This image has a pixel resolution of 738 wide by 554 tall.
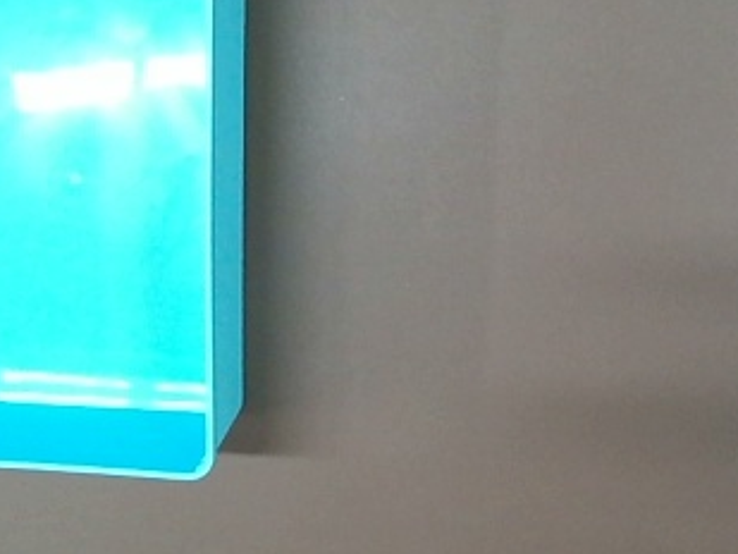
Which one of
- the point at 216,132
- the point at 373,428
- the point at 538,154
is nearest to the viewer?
the point at 216,132

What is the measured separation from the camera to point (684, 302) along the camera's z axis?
58.6cm

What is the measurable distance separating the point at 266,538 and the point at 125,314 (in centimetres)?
18.1

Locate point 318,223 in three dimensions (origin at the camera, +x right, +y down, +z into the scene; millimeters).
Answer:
(-31, -34, 612)

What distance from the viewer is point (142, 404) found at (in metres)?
0.644

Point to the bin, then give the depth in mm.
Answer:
(3, 163), 636 mm

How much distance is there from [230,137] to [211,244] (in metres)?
0.078

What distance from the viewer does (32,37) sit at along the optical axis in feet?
2.042

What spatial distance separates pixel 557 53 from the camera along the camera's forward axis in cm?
57.8

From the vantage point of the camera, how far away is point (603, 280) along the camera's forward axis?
0.591 meters

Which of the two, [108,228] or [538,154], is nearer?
[538,154]

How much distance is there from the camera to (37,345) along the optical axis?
0.650 m

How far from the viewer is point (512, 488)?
0.618m

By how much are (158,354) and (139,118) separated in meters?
0.155

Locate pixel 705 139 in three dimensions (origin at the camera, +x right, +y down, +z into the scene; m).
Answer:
(0.213, -0.087, 0.571)

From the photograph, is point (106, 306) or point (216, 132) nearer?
point (216, 132)

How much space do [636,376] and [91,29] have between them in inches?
16.29

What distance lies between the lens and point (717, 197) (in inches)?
22.63
